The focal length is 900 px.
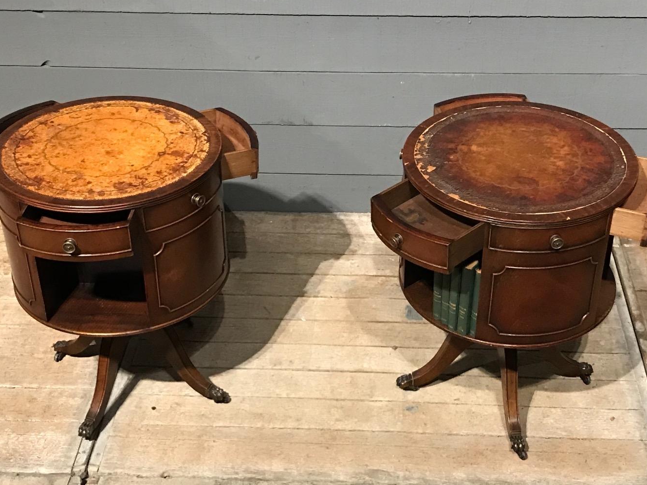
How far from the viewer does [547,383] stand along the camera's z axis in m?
3.09

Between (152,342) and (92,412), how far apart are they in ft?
1.04

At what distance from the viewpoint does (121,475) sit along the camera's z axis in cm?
279

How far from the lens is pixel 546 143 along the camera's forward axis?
270 cm

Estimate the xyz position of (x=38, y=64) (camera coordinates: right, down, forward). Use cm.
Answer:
(-113, -70, 359)

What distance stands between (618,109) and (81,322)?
223cm

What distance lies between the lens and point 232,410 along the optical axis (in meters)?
3.01

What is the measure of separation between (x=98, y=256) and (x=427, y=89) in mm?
1640

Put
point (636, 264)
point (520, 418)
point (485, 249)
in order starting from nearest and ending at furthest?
point (485, 249) → point (520, 418) → point (636, 264)

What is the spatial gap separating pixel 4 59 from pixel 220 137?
132 centimetres

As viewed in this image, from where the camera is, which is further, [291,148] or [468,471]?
[291,148]

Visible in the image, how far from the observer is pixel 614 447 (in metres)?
2.84

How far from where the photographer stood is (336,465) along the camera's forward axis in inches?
110

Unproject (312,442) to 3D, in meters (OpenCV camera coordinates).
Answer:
(-0.03, 0.64, 2.89)

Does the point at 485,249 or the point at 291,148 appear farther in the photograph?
the point at 291,148

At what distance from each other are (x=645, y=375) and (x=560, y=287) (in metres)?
0.80

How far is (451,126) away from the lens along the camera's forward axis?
282 cm

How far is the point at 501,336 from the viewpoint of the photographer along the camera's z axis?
2.63 m

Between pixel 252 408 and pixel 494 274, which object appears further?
pixel 252 408

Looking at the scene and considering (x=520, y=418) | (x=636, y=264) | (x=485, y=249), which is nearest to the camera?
(x=485, y=249)

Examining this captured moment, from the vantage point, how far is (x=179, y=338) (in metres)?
3.15

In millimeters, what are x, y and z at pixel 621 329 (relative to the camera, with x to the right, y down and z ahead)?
(1097, 319, 3313)

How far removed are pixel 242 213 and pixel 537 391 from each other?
5.09 feet
